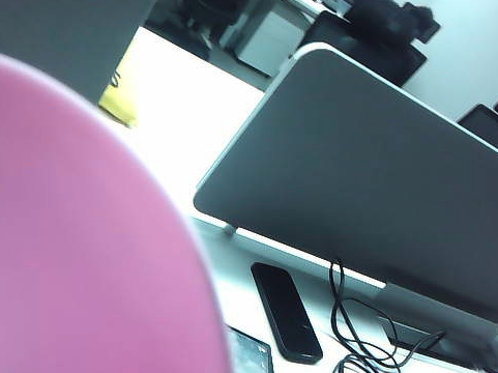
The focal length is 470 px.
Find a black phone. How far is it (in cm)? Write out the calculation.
Position in the image: (284, 313)
Endpoints: (264, 263), (306, 364)
Apparent size = √((306 - 264)² + (364 - 263)²) = 109 px
Real size ≈ 16.6 cm
Distance = focal length × real size / apparent size = 470 × 16.6 / 109 = 71.6 cm
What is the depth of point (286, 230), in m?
0.799
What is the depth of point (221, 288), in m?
0.694
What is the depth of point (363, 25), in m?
2.006
